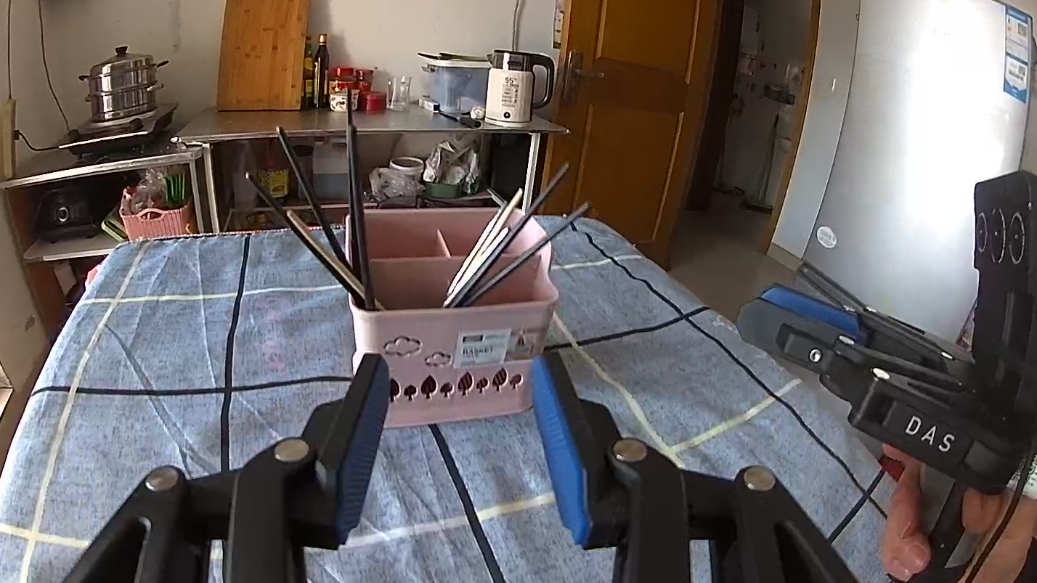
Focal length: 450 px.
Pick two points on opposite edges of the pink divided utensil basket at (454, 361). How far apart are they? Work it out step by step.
Actual size ≈ 17.1 cm
Edges: (452, 209), (457, 419)
Size in pixels = √((457 − 452)² + (419 − 209)²) = 210 px
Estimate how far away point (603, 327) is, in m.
0.466
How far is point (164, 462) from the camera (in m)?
0.251
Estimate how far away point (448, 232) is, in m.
0.369
